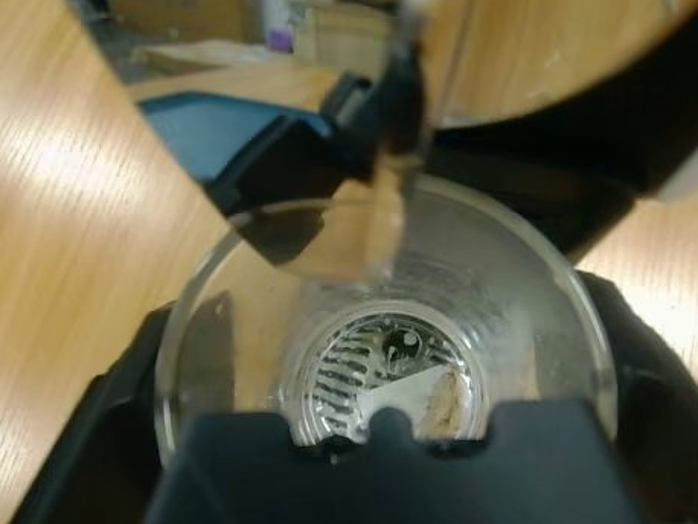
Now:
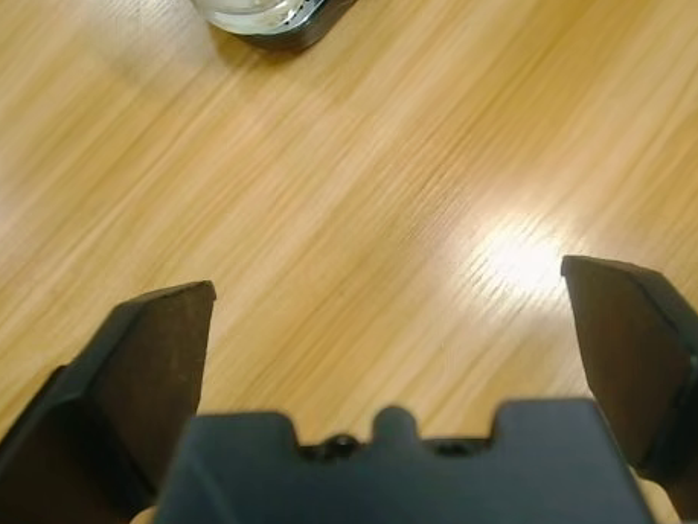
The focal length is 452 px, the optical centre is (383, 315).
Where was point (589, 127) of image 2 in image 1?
out of view
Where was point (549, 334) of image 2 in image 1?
out of view
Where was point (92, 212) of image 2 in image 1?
out of view
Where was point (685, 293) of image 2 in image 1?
out of view
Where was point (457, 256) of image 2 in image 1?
out of view
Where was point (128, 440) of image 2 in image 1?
on the gripper
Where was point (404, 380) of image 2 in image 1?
out of view
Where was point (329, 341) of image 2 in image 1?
out of view
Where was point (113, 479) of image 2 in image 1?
on the gripper
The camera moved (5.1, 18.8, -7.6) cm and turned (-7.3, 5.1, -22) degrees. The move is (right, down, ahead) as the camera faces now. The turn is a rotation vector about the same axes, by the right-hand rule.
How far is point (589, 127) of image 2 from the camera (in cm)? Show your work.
Match in image 1: out of view, so can't triangulate
Estimated depth: about 26.8 cm
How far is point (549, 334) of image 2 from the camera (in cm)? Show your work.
Match in image 1: out of view, so can't triangulate
Estimated depth: about 25.4 cm
